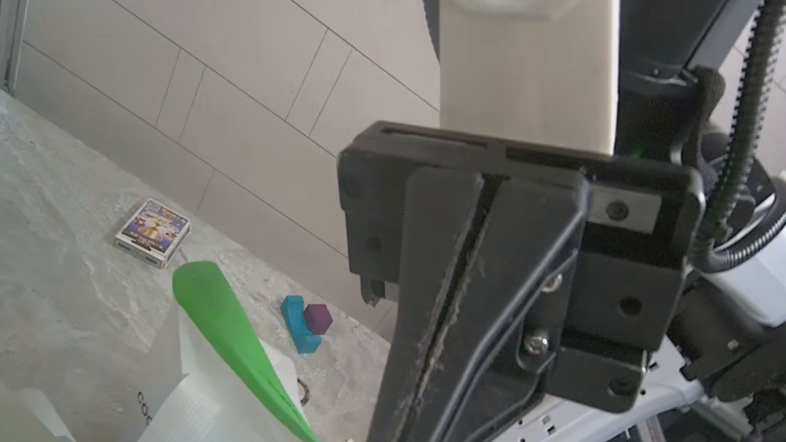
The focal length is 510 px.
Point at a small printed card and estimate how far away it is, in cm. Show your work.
Location: (154, 230)
Edge pixels: (131, 216), (176, 249)
Span in the image = √((176 - 131)² + (249 - 216)²) = 56 px
True span ≈ 6.6 cm
Distance = focal length · true span / span in the image = 510 · 6.6 / 56 = 60.1 cm
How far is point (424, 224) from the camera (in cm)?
13.0
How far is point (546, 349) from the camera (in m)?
0.15
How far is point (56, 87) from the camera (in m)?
0.71
